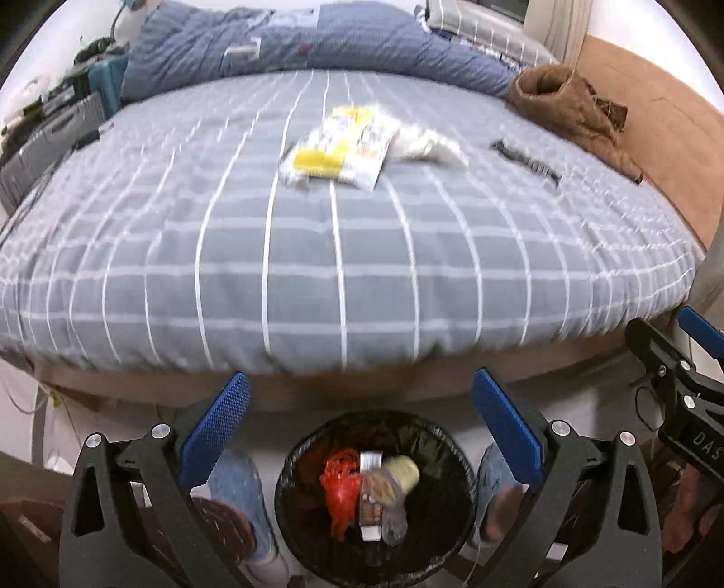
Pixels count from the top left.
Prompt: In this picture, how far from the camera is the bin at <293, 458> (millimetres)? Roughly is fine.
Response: ~319 millimeters

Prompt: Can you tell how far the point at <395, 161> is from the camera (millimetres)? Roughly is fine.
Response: ~265 millimeters

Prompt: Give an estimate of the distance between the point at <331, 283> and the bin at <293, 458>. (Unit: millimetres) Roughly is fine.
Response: ~275 millimeters

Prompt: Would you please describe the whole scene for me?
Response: A wide-angle view shows a bed with a grey sheet patterned with white lines, with a yellow-and-white packet, a small dark item and a bundled brown cloth lying on it. In front of the bed, a black-lined bin holding some rubbish sits on the floor between a person's feet. Black gripper fingers with blue pads reach in from the bottom of the picture.

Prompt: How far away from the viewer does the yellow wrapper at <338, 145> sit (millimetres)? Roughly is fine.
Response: ~226 millimeters

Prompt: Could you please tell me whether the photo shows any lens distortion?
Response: Yes, a wide-angle fisheye curve.

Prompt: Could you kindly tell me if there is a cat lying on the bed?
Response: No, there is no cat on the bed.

